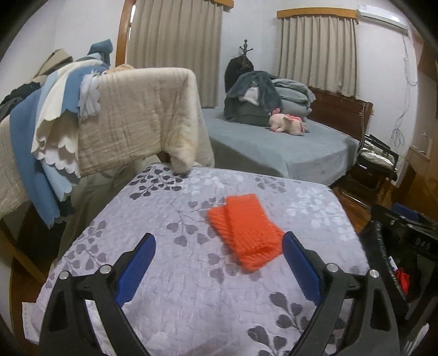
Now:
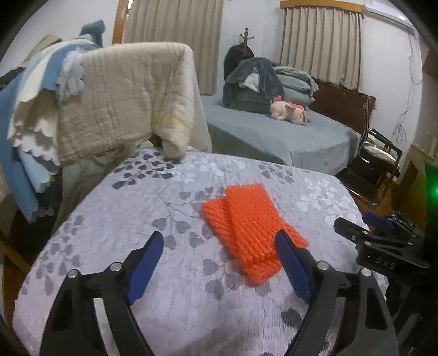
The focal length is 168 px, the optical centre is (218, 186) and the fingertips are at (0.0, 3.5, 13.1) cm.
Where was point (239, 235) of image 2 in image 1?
[235, 234]
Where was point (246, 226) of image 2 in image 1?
[241, 227]
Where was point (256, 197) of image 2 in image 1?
[250, 204]
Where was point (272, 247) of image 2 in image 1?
[261, 242]
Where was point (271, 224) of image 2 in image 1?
[261, 225]
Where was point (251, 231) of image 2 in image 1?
[245, 231]
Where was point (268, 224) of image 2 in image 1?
[259, 225]
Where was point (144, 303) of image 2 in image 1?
[162, 286]
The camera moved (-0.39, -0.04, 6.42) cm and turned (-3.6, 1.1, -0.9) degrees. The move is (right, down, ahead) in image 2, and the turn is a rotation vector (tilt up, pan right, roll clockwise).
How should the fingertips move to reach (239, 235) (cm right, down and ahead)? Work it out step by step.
Same point in image 1: (235, 234)
Lens distortion: too large to triangulate
Estimated depth: about 18.8 cm
Right of the camera: about 2.4 cm
Down from the camera: about 5.7 cm
Offset = (right, down, depth) - fingertips = (2.4, 5.7, 18.8) - (0.0, 3.5, 13.1) = (2.4, 2.2, 5.7) cm
Between the fingers? no
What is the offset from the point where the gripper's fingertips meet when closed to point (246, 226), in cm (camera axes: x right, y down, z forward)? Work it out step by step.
Same point in image 1: (241, 227)
Lens distortion: small
Without the rotation = (241, 227) rotated by (3.6, -1.1, 0.9) degrees = (237, 216)
Shift in y = 216 - 226 = -10 px
Pixels from centre = 216 - 186 = 30 px
Depth = (focal length * move down - pixels from centre * move ahead) / shift = (168 * (-0.04) - 30 * 6.42) / (-10) = (-6.72 - 192.6) / (-10) = -199.32 / (-10) = 19.9 cm
Right of the camera: about 3.4 cm
Down from the camera: about 4.9 cm
Offset = (right, down, depth) - fingertips = (3.4, 4.9, 19.9) - (0.0, 3.5, 13.1) = (3.4, 1.4, 6.8) cm
Between the fingers? no
